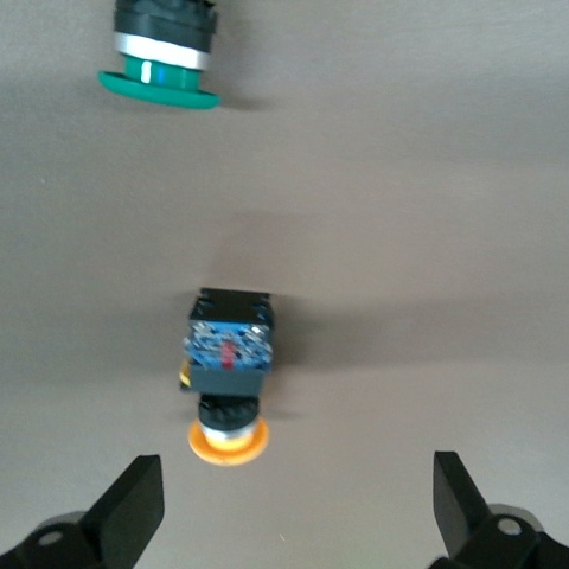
> Is the green-capped button seen at column 160, row 59 most distant from the right or left edge of the photo?
Right.
> If only the right half of the picture were kept, would the green-capped button seen at column 160, row 59 be cropped out?
Yes.
